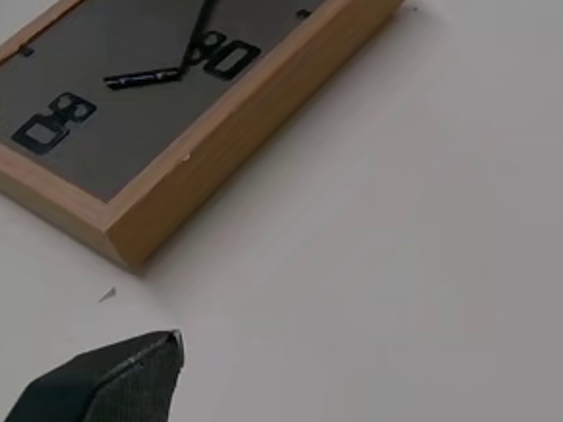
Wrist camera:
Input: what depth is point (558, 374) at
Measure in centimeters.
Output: 17.9 cm
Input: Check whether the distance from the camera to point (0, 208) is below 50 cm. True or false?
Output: true
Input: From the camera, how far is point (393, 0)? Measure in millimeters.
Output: 282 mm
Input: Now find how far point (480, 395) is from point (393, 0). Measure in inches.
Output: 6.2 in
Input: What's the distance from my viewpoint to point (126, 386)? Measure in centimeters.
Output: 8.3 cm
